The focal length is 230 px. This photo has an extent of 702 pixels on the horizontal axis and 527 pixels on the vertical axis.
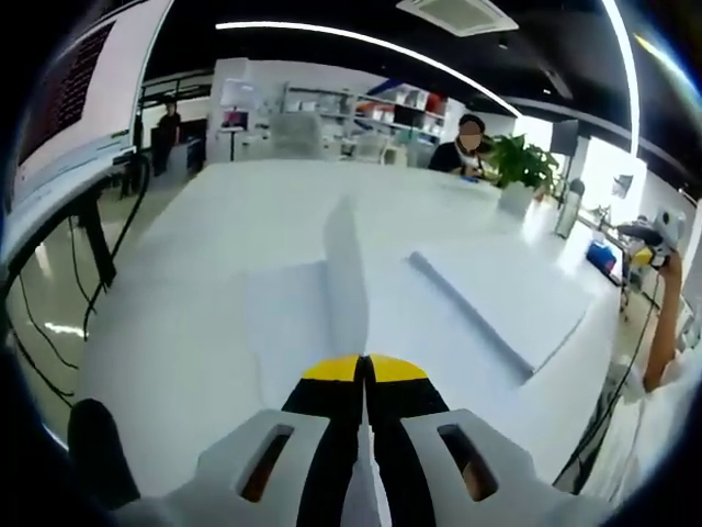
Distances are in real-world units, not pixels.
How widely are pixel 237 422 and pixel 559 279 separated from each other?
532mm

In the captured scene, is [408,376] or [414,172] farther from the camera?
[414,172]

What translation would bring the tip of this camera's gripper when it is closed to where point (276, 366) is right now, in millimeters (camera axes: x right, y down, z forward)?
(-62, 31, 29)

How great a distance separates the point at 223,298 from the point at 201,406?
11.8 cm

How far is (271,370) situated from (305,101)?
525.7cm

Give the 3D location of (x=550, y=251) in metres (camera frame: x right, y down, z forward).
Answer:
(0.496, -0.015, 0.464)

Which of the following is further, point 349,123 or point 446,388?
point 349,123

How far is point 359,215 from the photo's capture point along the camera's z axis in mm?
441

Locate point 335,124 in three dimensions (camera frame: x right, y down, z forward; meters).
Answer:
(-0.594, -2.929, 4.498)

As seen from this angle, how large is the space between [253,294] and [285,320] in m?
0.050

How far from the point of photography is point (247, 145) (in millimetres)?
2396

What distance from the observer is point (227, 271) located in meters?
0.238

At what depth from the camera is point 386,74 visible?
4.205 meters

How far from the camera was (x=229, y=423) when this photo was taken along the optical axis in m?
0.104

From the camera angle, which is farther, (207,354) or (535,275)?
(535,275)

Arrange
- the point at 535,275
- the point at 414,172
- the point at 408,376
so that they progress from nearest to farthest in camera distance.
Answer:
1. the point at 408,376
2. the point at 535,275
3. the point at 414,172

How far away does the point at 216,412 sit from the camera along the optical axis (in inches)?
4.21

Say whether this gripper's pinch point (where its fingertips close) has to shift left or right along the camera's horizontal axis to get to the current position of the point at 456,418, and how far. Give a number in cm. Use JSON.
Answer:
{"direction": "right", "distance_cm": 3.1}

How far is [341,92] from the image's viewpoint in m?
4.153

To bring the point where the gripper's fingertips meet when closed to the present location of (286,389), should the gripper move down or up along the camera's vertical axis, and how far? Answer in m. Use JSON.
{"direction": "down", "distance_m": 0.042}

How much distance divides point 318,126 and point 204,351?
1581 millimetres

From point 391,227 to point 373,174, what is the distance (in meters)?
0.544

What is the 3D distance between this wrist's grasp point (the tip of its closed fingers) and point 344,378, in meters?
0.043

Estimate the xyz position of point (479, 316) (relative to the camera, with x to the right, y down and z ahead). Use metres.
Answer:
(0.125, 0.062, 0.218)

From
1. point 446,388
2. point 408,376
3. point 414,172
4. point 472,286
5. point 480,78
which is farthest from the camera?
point 480,78

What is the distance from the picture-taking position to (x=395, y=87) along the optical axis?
4461mm

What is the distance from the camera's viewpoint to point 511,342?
18.6 cm
